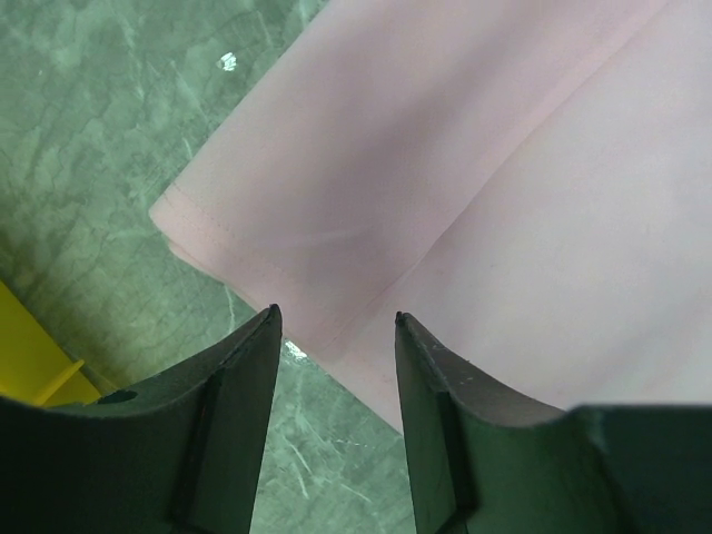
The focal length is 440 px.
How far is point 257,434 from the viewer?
0.116 m

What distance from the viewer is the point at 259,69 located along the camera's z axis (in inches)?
6.57

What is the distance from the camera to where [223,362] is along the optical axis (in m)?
0.096

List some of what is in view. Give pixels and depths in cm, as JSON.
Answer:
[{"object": "shirt", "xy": [501, 167], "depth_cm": 18.5}]

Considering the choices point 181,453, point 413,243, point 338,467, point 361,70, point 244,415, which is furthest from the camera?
point 338,467

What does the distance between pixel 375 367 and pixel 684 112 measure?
6.89 inches

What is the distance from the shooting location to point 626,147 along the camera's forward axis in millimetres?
186

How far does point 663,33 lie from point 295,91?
150 millimetres

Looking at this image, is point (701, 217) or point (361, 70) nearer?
point (361, 70)

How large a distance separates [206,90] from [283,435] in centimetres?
16.1

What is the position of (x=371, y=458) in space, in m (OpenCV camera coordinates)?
(0.009, 0.098, 0.225)

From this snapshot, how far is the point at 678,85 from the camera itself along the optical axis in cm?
18.0

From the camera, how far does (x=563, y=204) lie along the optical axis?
19.1cm

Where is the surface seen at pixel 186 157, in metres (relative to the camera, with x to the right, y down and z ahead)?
(-0.068, -0.045, 0.174)

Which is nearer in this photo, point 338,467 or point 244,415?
point 244,415

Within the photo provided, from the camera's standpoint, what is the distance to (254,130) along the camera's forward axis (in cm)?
17.3

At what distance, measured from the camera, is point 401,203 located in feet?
0.611

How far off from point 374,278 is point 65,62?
0.483 ft
